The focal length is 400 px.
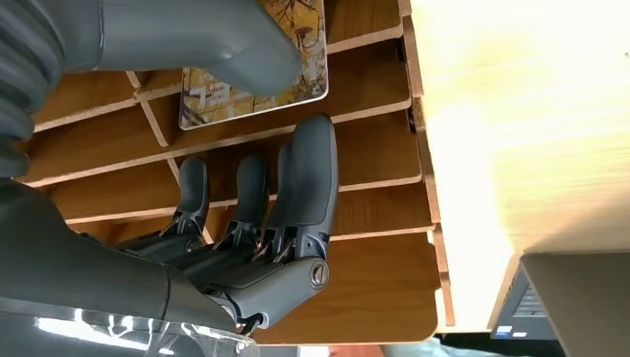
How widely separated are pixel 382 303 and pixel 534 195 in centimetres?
19.8

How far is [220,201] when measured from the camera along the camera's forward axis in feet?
0.581

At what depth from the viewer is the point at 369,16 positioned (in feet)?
0.418

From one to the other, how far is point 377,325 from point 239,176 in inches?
3.73

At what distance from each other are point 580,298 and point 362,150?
0.967ft

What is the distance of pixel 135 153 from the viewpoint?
0.544 ft

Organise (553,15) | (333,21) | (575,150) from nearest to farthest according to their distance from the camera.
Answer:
(333,21), (553,15), (575,150)

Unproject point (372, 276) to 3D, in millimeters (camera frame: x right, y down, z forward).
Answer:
(29, 50, 206)

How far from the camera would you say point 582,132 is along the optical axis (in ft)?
0.881

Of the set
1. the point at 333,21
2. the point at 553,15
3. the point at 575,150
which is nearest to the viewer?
the point at 333,21

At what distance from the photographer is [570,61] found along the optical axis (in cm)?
22.7

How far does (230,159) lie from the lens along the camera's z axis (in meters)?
0.186

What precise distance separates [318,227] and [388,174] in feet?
0.111

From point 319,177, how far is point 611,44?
18.4 centimetres

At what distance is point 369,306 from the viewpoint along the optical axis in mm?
196

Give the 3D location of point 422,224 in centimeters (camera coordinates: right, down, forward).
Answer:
(4.2, 1.8, 16.0)

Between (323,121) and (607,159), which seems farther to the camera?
(607,159)

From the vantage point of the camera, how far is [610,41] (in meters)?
0.217

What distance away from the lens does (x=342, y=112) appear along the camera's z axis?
0.470 ft

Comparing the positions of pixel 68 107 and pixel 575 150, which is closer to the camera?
pixel 68 107

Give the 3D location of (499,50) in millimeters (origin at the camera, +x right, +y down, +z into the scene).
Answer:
(98, -68, 222)

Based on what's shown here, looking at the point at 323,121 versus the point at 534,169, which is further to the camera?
the point at 534,169

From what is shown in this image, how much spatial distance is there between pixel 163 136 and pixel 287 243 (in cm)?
6.6
